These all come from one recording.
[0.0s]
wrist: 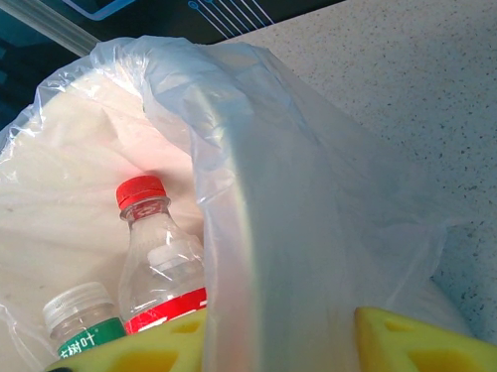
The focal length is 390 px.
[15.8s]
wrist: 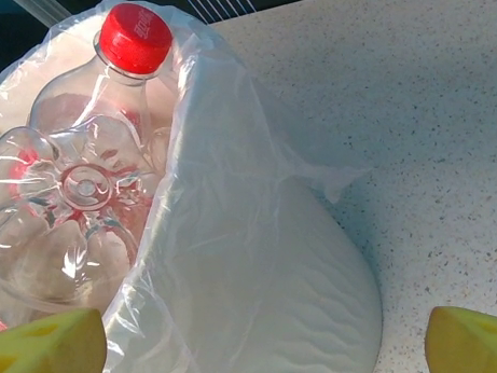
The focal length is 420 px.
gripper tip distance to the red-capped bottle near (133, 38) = 142 millimeters
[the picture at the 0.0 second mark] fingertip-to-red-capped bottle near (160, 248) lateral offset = left 75 millimeters
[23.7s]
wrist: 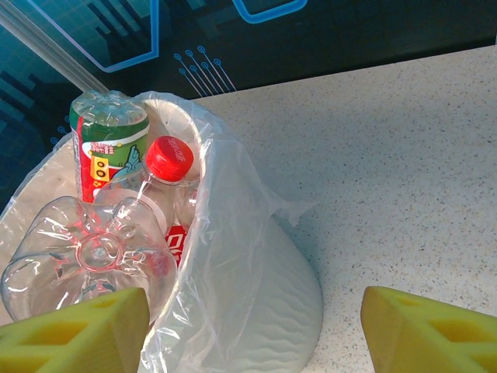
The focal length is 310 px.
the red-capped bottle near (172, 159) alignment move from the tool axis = left 54 millimeters / up 1 millimeter
